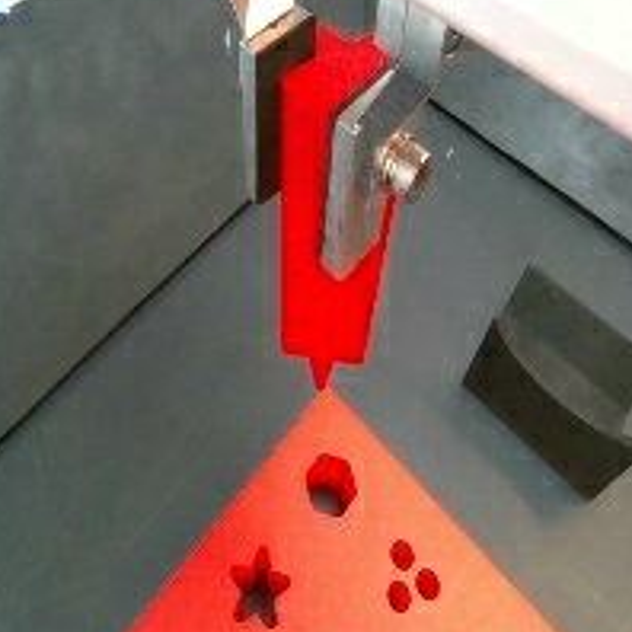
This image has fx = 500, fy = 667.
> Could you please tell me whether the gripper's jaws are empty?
No, they aren't.
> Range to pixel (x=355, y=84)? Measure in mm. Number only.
138
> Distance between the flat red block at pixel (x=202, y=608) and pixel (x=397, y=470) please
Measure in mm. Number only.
146
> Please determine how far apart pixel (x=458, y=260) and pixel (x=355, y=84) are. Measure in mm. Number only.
398
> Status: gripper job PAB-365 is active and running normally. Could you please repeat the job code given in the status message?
The job code is PAB-365.
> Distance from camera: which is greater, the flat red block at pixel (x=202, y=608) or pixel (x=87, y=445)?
pixel (x=87, y=445)
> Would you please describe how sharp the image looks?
The image looks somewhat soft and low in resolution, though the main shapes are still clear.
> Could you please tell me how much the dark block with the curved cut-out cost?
Sorry, the photo can't tell me what that block cost.
